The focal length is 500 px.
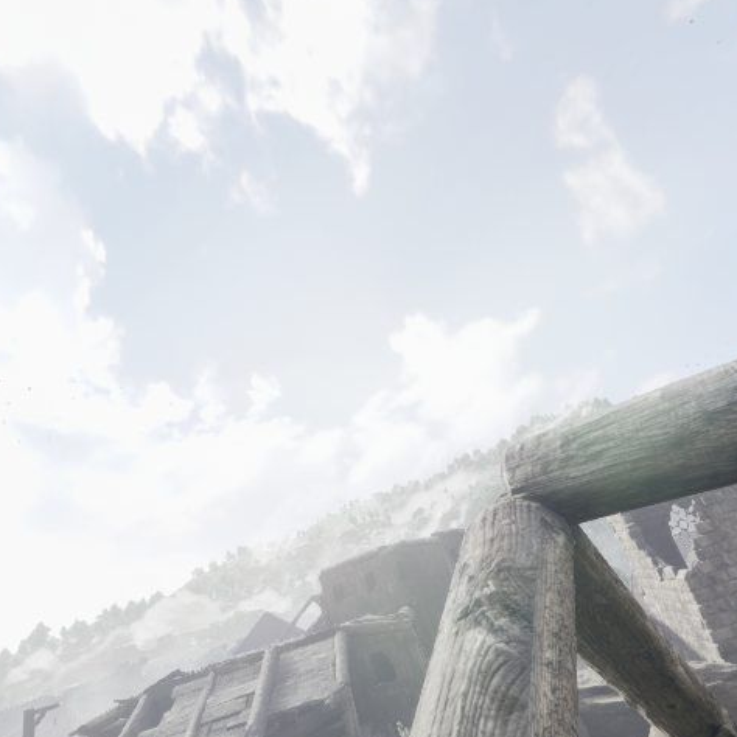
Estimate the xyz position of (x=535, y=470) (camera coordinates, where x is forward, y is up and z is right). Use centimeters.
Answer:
(216, -47, 74)

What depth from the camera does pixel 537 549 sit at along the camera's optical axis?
1846 mm

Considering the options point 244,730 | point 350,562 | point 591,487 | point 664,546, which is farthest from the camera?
point 350,562

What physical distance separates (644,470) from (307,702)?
15.6m

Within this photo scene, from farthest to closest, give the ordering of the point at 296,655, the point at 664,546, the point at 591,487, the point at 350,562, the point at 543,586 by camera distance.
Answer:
the point at 350,562 → the point at 664,546 → the point at 296,655 → the point at 591,487 → the point at 543,586

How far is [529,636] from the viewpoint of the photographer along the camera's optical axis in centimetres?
149

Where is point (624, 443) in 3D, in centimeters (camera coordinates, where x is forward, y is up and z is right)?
(195, -32, 103)

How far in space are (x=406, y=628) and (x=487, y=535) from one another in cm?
1709

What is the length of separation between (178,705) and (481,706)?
62.0 ft

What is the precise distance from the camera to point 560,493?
2.08 metres

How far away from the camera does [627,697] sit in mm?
3032

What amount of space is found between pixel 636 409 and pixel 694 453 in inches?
10.7

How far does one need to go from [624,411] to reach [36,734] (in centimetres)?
9585

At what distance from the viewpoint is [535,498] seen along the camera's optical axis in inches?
84.2

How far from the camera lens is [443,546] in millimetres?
27390

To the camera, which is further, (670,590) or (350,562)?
(350,562)

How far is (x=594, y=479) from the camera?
6.53 feet

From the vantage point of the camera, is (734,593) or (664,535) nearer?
(734,593)

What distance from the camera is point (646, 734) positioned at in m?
14.6

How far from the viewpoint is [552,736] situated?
124cm

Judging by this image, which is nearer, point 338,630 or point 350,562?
point 338,630

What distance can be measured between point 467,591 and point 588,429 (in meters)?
0.87

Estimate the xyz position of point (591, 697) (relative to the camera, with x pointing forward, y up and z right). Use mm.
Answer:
(15906, -11062, 7455)
